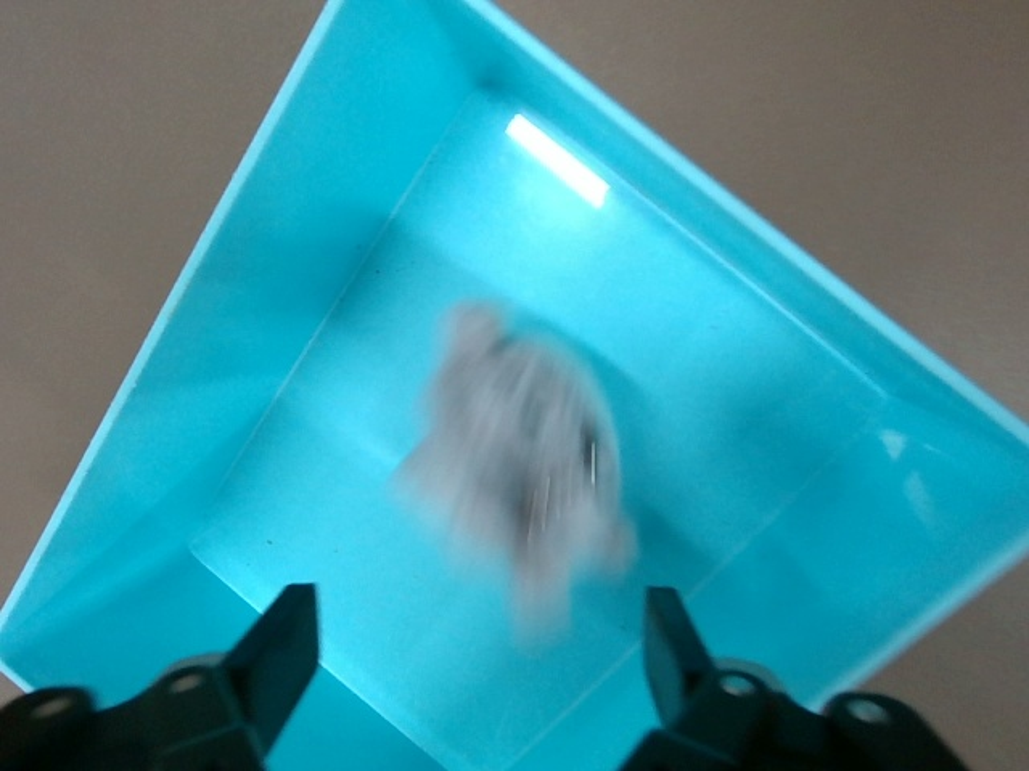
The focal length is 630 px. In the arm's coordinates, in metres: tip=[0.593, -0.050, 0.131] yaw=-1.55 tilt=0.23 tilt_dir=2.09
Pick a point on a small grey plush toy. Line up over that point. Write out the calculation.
Small grey plush toy: pixel (512, 466)
Spot straight below the gripper: (547, 484)
Gap right in the picture ≈ -0.016 m
Gap up in the picture ≈ 0.007 m
Picture right, in the arm's axes = (cos(yaw), sin(yaw)) = (cos(-1.55), sin(-1.55)) = (0.021, -1.000)
Picture up, in the arm's axes = (-sin(yaw), cos(yaw)) = (1.000, 0.021)
Move = gap right × picture right + gap up × picture up = -0.016 × (0.021, -1.000) + 0.007 × (1.000, 0.021) = (0.007, 0.016) m
New position = tip + move = (0.593, -0.050) + (0.007, 0.016) = (0.600, -0.034) m
Length of the move = √(0.007² + 0.016²) = 0.017 m
Lined up before moving (within 0.02 m)? 0.017 < 0.02, so yes
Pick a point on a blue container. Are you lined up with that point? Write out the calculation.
Blue container: pixel (827, 489)
Spot straight below the gripper: (547, 484)
Gap right in the picture ≈ 0.117 m
Gap up in the picture ≈ -0.001 m
Picture right, in the arm's axes = (cos(yaw), sin(yaw)) = (cos(-1.55), sin(-1.55)) = (0.021, -1.000)
Picture up, in the arm's axes = (-sin(yaw), cos(yaw)) = (1.000, 0.021)
Move = gap right × picture right + gap up × picture up = 0.117 × (0.021, -1.000) + (-0.001) × (1.000, 0.021) = (0.001, -0.117) m
New position = tip + move = (0.593, -0.050) + (0.001, -0.117) = (0.594, -0.167) m
Length of the move = √(0.001² + (-0.117)²) = 0.117 m
Lined up (within 0.02 m)? 0.117 ≥ 0.02, so no
